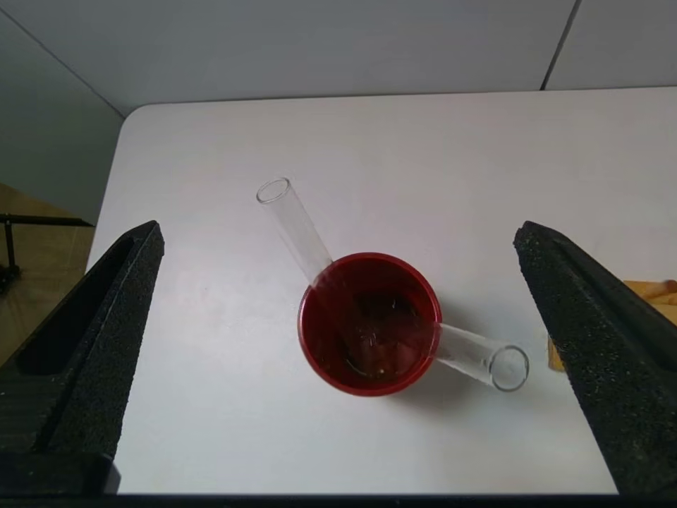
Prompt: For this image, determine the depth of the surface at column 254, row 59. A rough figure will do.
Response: Around 0.37 m.

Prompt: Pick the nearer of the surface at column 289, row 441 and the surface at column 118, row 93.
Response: The surface at column 289, row 441, I think.

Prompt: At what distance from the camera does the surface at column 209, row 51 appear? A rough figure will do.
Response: That's 0.37 m.

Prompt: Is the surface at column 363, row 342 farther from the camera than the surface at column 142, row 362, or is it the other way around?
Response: The surface at column 142, row 362, it's more distant.

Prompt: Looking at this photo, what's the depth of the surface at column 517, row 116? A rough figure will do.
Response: Roughly 0.38 m from the viewpoint.

